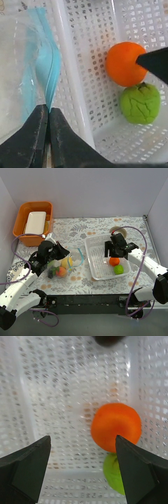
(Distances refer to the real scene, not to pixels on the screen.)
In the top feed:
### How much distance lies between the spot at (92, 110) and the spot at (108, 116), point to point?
In the real scene, the spot at (92, 110) and the spot at (108, 116) are separated by 0.039 meters, point to point.

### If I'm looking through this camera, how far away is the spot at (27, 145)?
The spot at (27, 145) has a depth from the camera of 0.090 meters.

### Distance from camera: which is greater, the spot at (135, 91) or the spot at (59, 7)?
Of the spot at (135, 91) and the spot at (59, 7), the more distant from the viewpoint is the spot at (135, 91).

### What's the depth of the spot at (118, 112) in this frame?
The camera depth at the spot at (118, 112) is 0.520 meters.

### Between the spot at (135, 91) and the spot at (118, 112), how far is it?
Taking depth into account, the spot at (118, 112) and the spot at (135, 91) are 0.059 meters apart.

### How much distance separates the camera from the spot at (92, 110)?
The spot at (92, 110) sits 0.474 meters from the camera.

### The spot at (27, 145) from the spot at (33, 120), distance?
Going straight from the spot at (27, 145) to the spot at (33, 120) covers 0.029 meters.

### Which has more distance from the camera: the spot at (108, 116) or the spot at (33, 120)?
Of the spot at (33, 120) and the spot at (108, 116), the one sitting further away is the spot at (108, 116).

